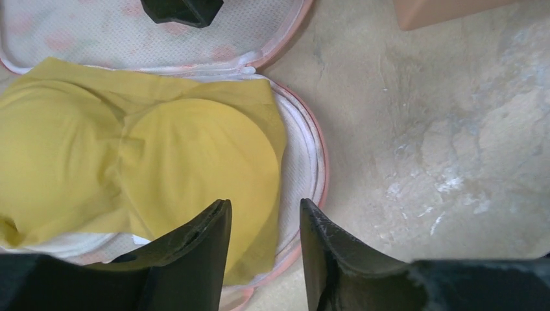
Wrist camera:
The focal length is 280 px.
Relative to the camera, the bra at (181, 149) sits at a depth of 225 mm.
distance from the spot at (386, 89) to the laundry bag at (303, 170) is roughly 99 mm
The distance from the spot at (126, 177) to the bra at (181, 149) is 48 mm.
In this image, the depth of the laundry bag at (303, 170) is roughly 208 mm.
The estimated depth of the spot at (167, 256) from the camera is 74 mm.
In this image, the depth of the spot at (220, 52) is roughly 245 mm.
